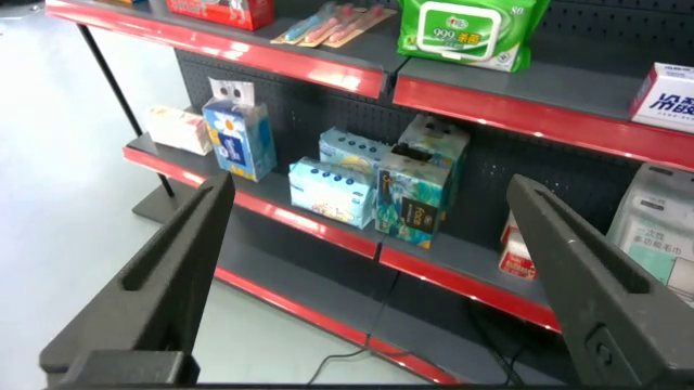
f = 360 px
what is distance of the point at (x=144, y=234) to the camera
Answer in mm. 1415 millimetres.
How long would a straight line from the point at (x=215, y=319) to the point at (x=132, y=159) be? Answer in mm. 565 millimetres.
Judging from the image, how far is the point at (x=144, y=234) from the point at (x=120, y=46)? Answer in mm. 1922 millimetres.
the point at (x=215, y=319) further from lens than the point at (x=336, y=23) Yes.
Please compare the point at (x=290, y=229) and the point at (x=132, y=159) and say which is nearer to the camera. The point at (x=132, y=159).
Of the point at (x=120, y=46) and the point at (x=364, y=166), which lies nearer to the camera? The point at (x=364, y=166).
